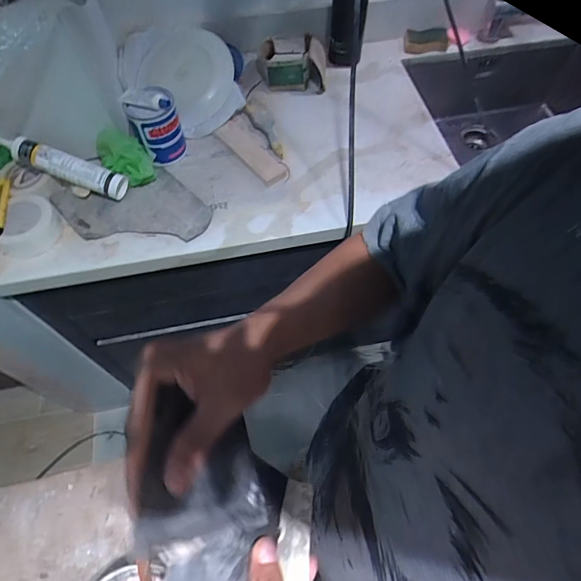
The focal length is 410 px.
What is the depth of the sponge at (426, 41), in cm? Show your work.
Edges: (403, 42), (449, 39)
Physical size ≈ 11.9 cm
Size in pixels = √((449 - 403)² + (42 - 39)²) = 46 px
Depth = focal length × physical size / size in pixels = 410 × 11.9 / 46 = 106.1 cm
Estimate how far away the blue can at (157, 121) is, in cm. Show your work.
Edges: (143, 88), (165, 165)
Physical size ≈ 16.6 cm
Size in pixels = √((165 - 143)² + (165 - 88)²) = 80 px
Depth = focal length × physical size / size in pixels = 410 × 16.6 / 80 = 85.1 cm
